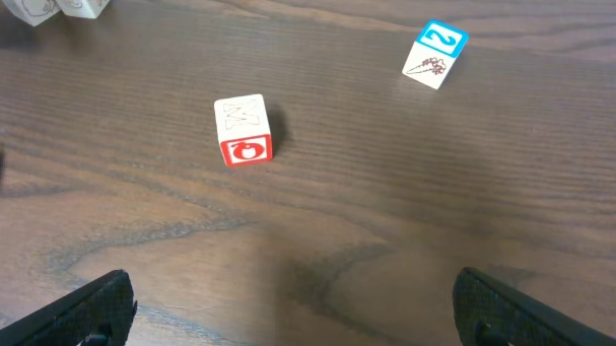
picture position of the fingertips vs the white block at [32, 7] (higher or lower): lower
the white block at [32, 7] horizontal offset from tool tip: left 22 cm
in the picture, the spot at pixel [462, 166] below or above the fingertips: above
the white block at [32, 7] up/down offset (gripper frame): up 8 cm
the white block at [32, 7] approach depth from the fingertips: 23 cm
